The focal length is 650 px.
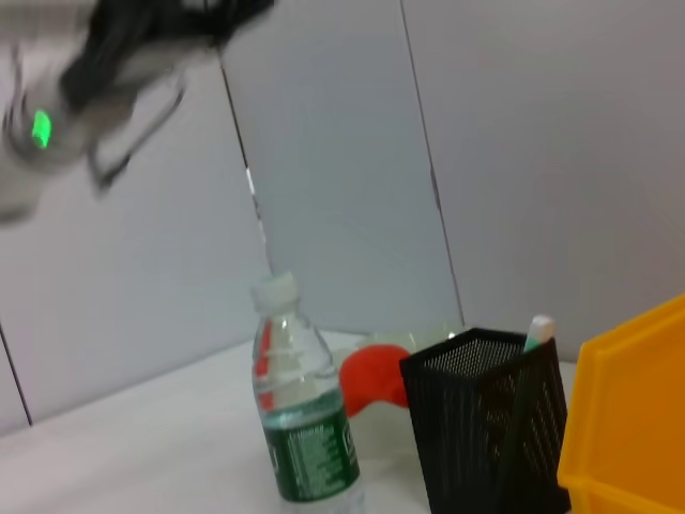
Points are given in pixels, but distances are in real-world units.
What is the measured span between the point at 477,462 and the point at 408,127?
45.9 cm

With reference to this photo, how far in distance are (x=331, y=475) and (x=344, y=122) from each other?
51.7 centimetres

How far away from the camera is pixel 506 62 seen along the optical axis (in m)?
0.629

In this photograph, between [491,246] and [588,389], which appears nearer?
[588,389]

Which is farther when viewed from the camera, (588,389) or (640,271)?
(640,271)

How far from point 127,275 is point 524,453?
2.355 ft

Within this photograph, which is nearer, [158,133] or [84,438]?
[84,438]

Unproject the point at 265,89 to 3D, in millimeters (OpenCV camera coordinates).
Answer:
(-124, -250, 961)

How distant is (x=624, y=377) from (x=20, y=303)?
79.4 cm

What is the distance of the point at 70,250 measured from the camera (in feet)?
3.001

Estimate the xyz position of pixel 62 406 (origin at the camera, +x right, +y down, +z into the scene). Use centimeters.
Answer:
(-40.1, 20.7, 91.4)

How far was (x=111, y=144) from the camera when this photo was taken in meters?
0.940

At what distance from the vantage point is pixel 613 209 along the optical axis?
587mm

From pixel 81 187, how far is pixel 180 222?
0.149m

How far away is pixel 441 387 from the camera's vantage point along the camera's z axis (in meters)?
0.395

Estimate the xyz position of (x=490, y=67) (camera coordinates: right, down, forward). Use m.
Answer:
(0.139, -0.188, 0.645)

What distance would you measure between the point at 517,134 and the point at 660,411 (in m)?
0.344

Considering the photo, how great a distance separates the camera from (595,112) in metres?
0.574

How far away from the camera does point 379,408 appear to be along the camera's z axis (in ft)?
1.641

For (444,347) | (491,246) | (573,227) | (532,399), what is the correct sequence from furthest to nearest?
(491,246), (573,227), (444,347), (532,399)

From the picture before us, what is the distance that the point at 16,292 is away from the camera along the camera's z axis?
87.8cm

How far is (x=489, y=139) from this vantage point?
0.671 metres

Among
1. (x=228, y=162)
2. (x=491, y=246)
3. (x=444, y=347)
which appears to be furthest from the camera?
(x=228, y=162)
